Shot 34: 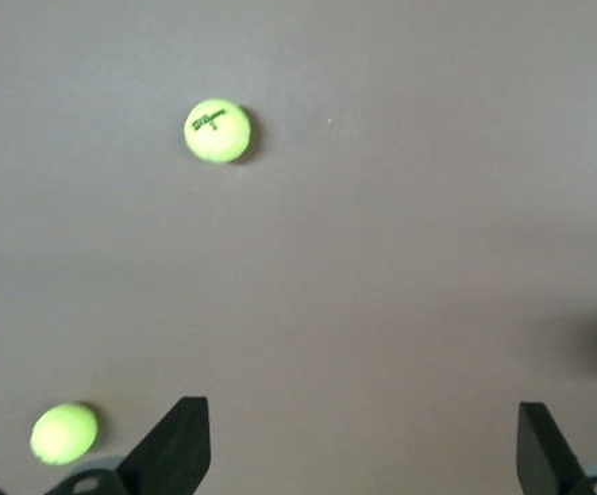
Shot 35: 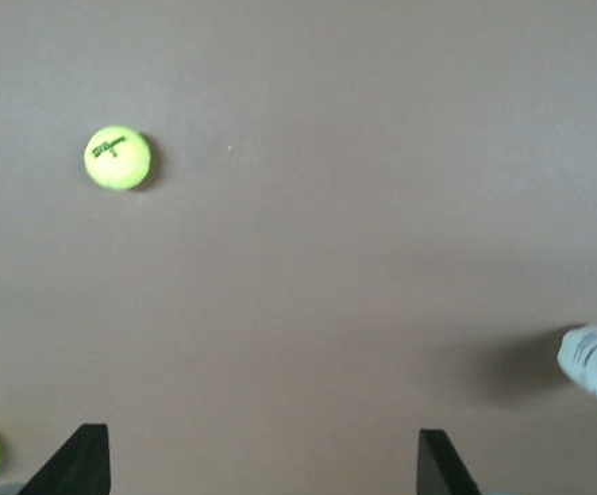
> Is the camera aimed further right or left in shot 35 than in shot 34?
right
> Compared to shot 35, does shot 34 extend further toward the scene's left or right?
left
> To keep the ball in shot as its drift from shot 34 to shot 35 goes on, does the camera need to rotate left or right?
left
